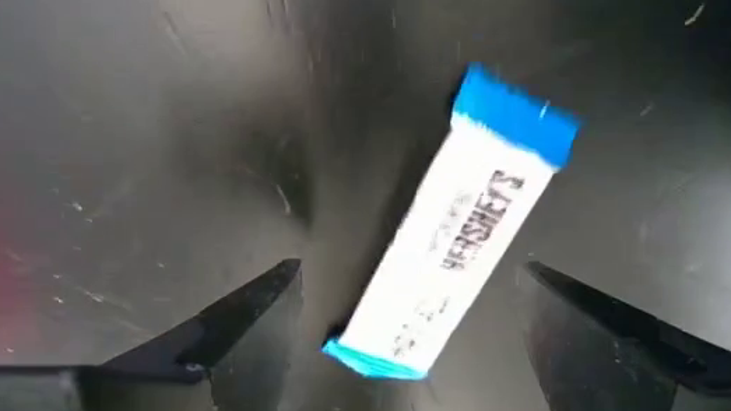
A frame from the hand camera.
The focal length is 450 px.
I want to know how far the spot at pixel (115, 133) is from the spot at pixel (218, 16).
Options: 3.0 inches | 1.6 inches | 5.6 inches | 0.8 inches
1.6 inches
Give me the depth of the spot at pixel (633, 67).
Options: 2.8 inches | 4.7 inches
4.7 inches
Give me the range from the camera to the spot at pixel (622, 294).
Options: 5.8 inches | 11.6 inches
5.8 inches
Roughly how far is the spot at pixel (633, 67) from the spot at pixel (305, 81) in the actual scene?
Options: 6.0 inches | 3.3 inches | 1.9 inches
3.3 inches
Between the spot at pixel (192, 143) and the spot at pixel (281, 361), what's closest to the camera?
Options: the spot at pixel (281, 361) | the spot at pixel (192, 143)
the spot at pixel (281, 361)
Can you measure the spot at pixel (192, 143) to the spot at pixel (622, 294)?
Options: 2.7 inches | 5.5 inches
5.5 inches
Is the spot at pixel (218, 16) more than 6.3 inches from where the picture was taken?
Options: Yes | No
No
